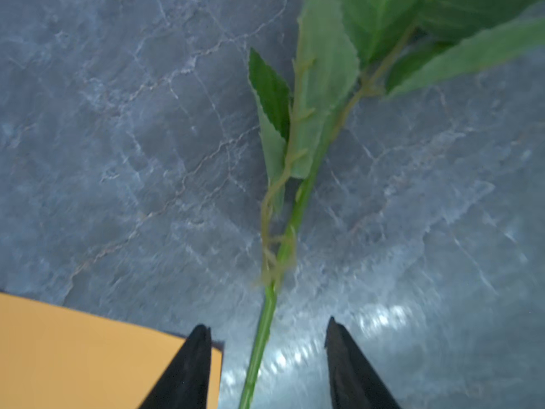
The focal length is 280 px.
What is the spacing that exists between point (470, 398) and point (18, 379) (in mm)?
216

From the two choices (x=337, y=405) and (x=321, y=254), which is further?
(x=321, y=254)

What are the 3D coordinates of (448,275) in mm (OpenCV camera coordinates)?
(68, 25, 114)

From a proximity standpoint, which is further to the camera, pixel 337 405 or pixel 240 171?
pixel 240 171

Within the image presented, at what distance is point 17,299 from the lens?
5.49 inches

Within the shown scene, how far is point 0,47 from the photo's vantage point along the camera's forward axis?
111 mm

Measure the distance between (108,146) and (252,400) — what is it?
4.92 inches

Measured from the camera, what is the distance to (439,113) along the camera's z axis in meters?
0.100

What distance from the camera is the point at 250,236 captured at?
4.67 inches

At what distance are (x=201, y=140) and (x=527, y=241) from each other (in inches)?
5.05

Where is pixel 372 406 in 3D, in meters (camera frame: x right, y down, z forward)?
(0.022, 0.041, 0.065)

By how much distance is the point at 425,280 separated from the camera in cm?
11.5

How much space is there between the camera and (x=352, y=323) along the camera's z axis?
12.3cm

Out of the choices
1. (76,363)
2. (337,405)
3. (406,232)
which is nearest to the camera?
(337,405)

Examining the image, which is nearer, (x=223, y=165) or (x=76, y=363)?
(x=223, y=165)

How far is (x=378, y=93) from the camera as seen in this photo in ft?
0.328

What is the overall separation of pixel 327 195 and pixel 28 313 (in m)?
0.154

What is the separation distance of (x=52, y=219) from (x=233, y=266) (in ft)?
0.280

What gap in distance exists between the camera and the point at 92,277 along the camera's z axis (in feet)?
0.433

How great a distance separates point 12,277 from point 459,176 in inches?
7.96

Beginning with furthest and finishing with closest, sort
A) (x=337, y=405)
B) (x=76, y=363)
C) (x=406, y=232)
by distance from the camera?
(x=76, y=363), (x=406, y=232), (x=337, y=405)

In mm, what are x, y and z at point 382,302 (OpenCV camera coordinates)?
(44, 37, 119)

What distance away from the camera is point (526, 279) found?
0.111 m
